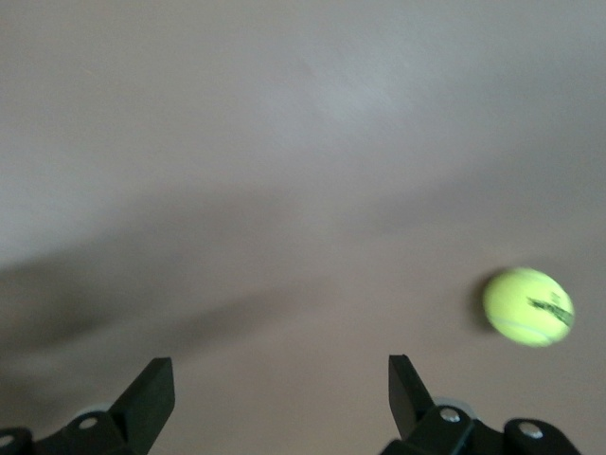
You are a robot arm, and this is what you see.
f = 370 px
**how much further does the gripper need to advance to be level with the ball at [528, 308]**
0.15 m.

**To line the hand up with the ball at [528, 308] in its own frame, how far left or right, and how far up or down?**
Right by 0.21 m / down by 0.03 m.

